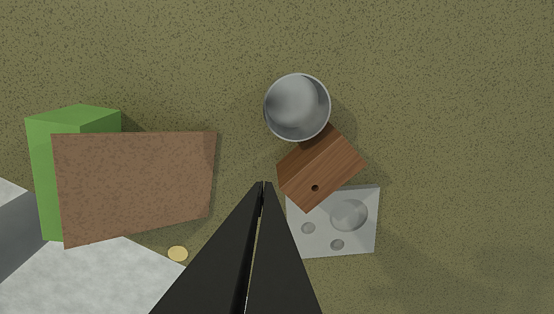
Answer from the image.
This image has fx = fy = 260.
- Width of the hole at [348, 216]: 4.0 centimetres
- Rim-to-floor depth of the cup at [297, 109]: 3.2 centimetres
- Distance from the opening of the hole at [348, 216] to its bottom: 0.4 centimetres
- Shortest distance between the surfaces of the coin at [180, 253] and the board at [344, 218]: 10.7 centimetres
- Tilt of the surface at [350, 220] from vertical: 90 deg
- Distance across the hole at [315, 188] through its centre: 0.6 centimetres
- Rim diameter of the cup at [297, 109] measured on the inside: 4.8 centimetres
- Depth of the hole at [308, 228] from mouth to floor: 0.4 centimetres
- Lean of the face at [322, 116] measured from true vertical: 2 deg
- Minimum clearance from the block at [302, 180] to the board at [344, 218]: 0.4 centimetres
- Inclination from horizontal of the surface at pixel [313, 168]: 0 deg
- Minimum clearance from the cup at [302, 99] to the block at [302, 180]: 0.9 centimetres
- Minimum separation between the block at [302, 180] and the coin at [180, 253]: 13.3 centimetres
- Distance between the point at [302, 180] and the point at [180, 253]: 16.6 centimetres
